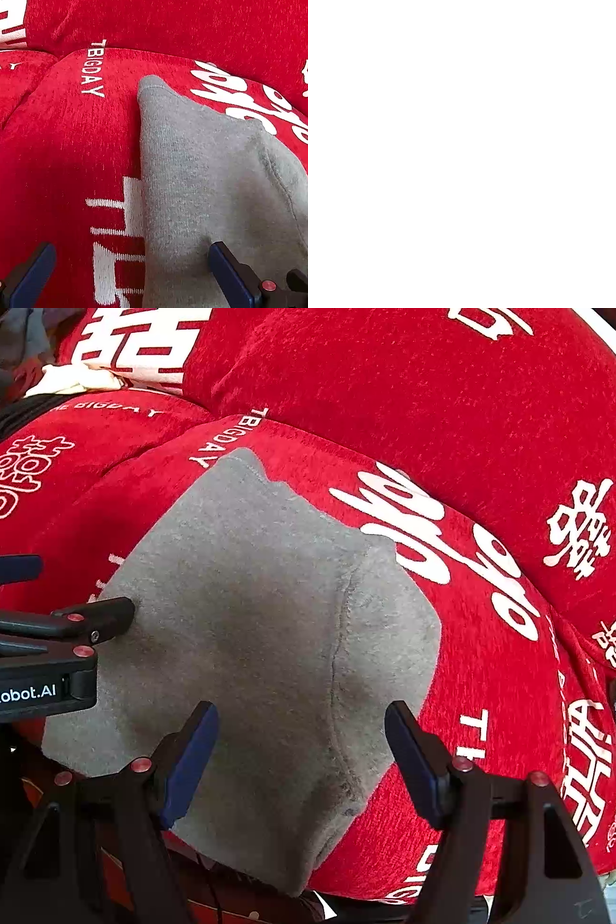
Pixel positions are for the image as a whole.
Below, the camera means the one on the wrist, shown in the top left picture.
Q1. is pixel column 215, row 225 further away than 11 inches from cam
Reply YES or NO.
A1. NO

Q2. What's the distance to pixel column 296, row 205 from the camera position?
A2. Approx. 168 millimeters

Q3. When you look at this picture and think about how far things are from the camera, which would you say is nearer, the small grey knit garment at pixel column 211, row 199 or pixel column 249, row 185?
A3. The small grey knit garment at pixel column 211, row 199

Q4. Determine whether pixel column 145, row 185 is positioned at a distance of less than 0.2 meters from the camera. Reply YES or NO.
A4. YES

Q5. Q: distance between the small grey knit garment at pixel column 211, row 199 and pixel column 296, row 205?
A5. Approx. 115 millimeters

